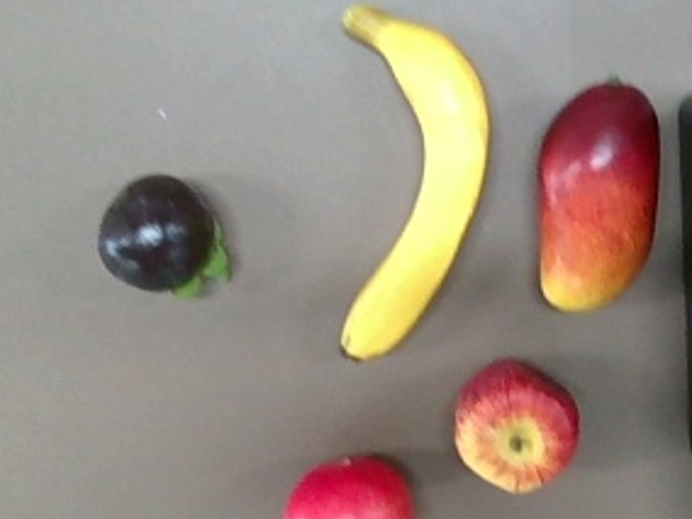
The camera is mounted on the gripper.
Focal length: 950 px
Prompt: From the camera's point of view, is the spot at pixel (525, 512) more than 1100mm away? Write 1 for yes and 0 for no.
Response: 0

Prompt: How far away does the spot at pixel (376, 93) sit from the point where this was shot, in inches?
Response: Around 20.8in.

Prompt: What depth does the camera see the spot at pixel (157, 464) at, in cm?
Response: About 58.4cm.

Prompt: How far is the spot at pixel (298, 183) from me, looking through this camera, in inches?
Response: It's about 21.3in away.

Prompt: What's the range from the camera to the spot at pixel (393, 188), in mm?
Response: About 537mm from the camera.

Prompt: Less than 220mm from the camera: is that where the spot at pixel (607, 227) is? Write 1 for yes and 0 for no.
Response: 0

